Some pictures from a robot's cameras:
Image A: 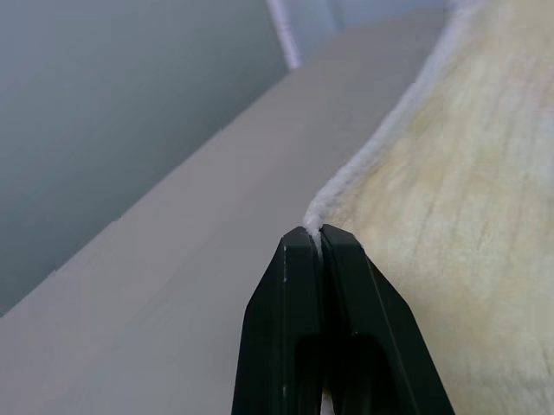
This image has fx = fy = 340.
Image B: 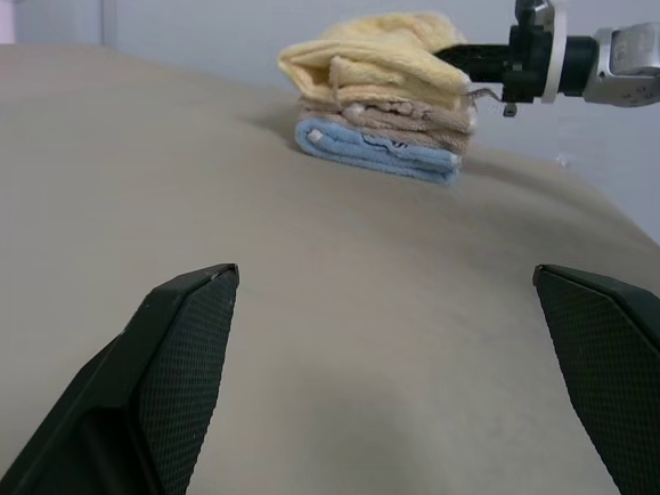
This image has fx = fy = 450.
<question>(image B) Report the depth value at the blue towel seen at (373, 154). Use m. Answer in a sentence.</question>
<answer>The scene depth at the blue towel seen at (373, 154) is 0.390 m.</answer>
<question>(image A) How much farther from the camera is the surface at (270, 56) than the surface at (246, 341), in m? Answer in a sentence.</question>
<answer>Subtracting the depth of the surface at (246, 341) from that of the surface at (270, 56) gives 0.742 m.</answer>
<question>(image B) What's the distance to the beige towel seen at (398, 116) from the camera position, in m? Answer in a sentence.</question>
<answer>The depth of the beige towel seen at (398, 116) is 0.381 m.</answer>
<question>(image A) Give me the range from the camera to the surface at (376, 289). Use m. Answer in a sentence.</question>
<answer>The estimated depth of the surface at (376, 289) from the camera is 0.069 m.</answer>
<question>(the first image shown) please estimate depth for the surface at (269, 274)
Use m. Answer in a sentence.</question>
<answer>The z-distance from the camera to the surface at (269, 274) is 0.075 m.</answer>
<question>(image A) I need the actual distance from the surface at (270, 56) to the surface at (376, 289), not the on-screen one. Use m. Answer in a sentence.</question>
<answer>As the crow flies, the surface at (270, 56) to the surface at (376, 289) is 0.828 m.</answer>
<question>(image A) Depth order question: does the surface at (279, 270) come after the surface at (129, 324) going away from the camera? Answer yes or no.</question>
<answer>no</answer>
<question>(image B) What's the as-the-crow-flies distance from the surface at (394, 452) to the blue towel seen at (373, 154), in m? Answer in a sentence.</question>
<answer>Measured point to point, the surface at (394, 452) and the blue towel seen at (373, 154) are 0.293 m apart.</answer>
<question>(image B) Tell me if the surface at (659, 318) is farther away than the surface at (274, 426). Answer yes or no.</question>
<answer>no</answer>
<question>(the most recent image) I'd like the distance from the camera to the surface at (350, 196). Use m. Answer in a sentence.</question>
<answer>Seen from the camera, the surface at (350, 196) lies at a depth of 0.330 m.</answer>
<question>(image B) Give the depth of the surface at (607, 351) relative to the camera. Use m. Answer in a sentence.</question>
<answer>The camera is separated from the surface at (607, 351) by 0.074 m.</answer>
